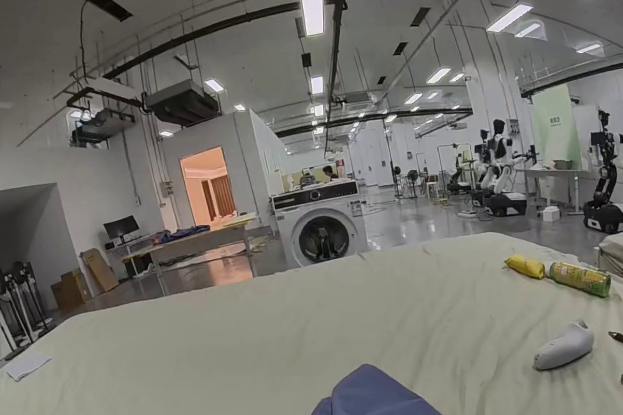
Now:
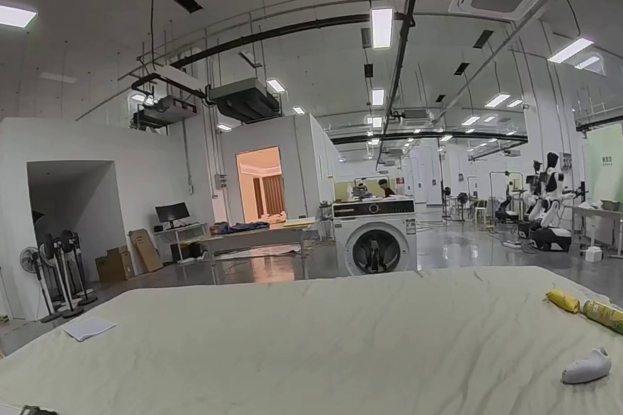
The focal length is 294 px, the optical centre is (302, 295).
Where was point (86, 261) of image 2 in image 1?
[42, 290]
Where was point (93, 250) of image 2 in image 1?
[47, 278]
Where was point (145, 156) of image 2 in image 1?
[87, 173]
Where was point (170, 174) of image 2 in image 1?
[115, 188]
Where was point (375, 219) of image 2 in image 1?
[317, 205]
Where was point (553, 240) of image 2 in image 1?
[509, 205]
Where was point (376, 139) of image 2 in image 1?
[321, 128]
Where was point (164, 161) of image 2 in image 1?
[108, 176]
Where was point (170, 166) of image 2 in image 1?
[114, 180]
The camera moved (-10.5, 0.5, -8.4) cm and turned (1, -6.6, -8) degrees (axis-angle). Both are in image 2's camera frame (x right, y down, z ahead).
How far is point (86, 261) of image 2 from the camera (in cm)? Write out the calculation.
Same point in image 1: (42, 290)
Lens distortion: too large to triangulate
Estimated depth ≈ 530.1 cm
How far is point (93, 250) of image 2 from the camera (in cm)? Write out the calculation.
Same point in image 1: (47, 278)
Lens distortion: too large to triangulate
Estimated depth ≈ 517.8 cm
